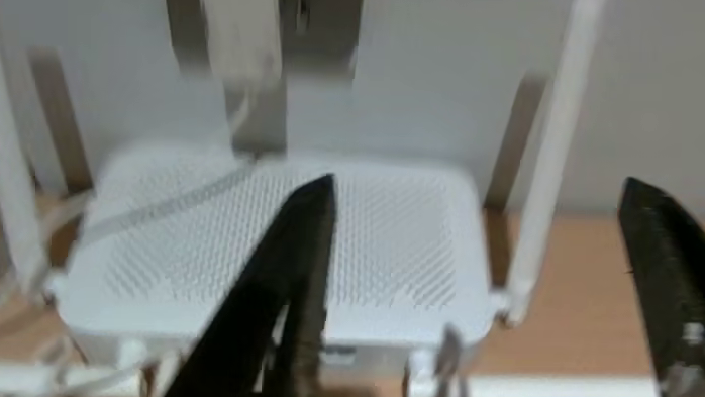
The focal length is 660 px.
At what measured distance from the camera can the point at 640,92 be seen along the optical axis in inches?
15.81

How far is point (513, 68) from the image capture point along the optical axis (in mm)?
385

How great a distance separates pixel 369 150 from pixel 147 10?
5.90 inches

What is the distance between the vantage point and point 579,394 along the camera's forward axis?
0.34 meters

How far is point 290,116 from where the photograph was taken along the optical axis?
0.40 m

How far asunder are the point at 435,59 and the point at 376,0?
0.05 metres

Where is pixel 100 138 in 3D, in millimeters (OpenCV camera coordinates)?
(-145, -34, 403)

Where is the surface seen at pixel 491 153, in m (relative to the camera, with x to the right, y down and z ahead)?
(0.092, -0.030, 0.426)

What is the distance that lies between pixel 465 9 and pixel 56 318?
0.27m

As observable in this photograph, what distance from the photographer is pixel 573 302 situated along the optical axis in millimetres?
397

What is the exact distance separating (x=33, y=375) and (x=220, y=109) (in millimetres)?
169

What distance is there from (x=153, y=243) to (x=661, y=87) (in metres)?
0.32

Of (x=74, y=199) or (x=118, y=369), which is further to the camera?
(x=74, y=199)

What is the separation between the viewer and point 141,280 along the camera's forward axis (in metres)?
0.34

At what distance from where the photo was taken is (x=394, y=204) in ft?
1.25

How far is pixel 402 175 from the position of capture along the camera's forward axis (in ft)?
1.32

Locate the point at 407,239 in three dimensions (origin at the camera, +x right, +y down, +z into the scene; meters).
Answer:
(0.032, 0.023, 0.363)

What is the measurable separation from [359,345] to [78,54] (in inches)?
8.29

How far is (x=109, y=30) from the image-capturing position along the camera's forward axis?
1.161 feet
